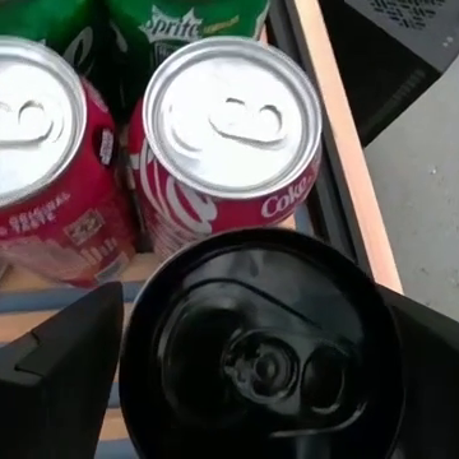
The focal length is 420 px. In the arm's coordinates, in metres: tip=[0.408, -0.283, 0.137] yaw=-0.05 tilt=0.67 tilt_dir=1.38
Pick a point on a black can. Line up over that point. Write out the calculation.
Black can: pixel (259, 351)
Spot straight below the gripper: (245, 302)
Offset right in the picture ≈ -0.003 m
Offset up in the picture ≈ -0.013 m
Picture right, in the arm's axes = (cos(yaw), sin(yaw)) = (cos(-0.05), sin(-0.05)) = (0.999, -0.050)
Picture up, in the arm's axes = (-sin(yaw), cos(yaw)) = (0.050, 0.999)
Move = offset right * picture right + offset up * picture up = -0.003 * (0.999, -0.050) + (-0.013) * (0.050, 0.999) = (-0.004, -0.013) m
Goal = tip + move = (0.408, -0.283) + (-0.004, -0.013) = (0.404, -0.296) m
Distance to move = sqrt((-0.004)^2 + (-0.013)^2) = 0.014 m
Lined up before the move (within 0.02 m)? 0.014 < 0.02, so yes
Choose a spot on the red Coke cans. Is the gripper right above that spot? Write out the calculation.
Red Coke cans: pixel (227, 140)
Spot straight below the gripper: (245, 302)
Offset right in the picture ≈ -0.004 m
Offset up in the picture ≈ 0.048 m
Picture right, in the arm's axes = (cos(yaw), sin(yaw)) = (cos(-0.05), sin(-0.05)) = (0.999, -0.050)
Picture up, in the arm's axes = (-sin(yaw), cos(yaw)) = (0.050, 0.999)
Move = offset right * picture right + offset up * picture up = -0.004 * (0.999, -0.050) + 0.048 * (0.050, 0.999) = (-0.002, 0.048) m
Goal = tip + move = (0.408, -0.283) + (-0.002, 0.048) = (0.406, -0.235) m
Distance to move = sqrt((-0.002)^2 + 0.048^2) = 0.048 m
Lined up (within 0.02 m)? 0.048 >= 0.02, so no
